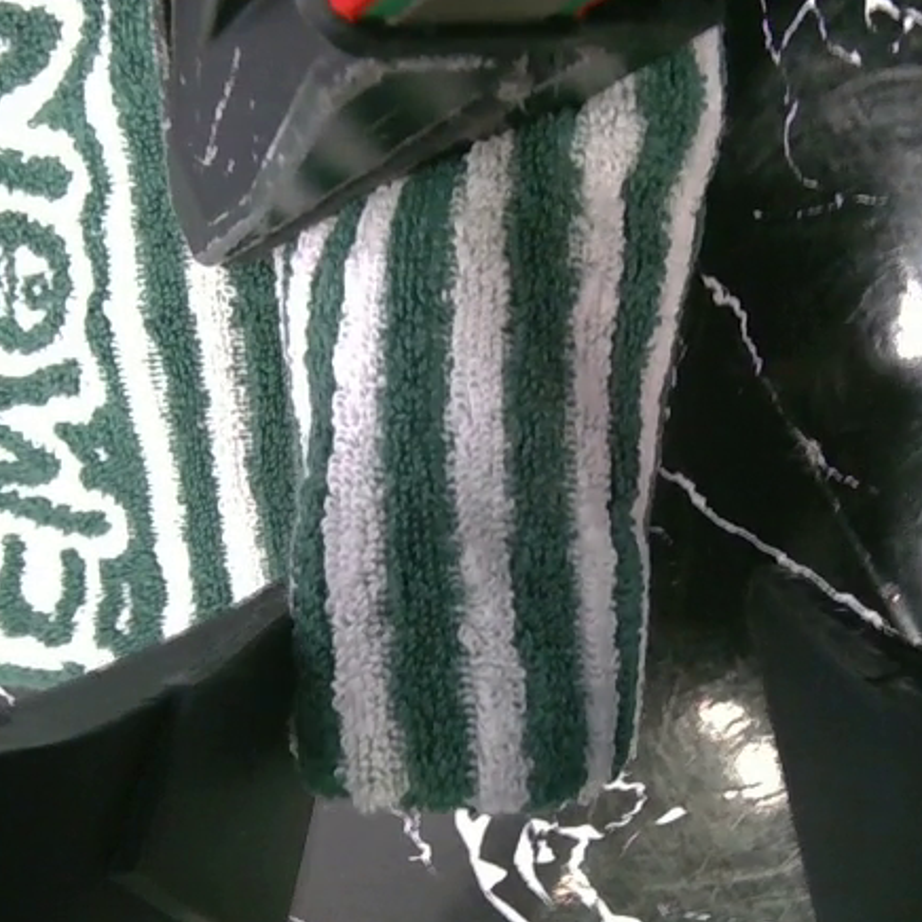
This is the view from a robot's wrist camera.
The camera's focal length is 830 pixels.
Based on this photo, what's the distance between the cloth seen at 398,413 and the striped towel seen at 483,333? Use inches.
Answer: Just about 0.6 inches.
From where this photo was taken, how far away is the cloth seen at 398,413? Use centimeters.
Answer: 10.8 centimeters or so.
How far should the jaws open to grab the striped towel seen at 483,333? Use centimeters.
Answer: Best guess: 5.4 centimeters.
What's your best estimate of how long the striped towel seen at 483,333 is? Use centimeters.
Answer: About 9.0 centimeters.
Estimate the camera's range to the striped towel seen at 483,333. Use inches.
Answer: Approximately 4.2 inches.
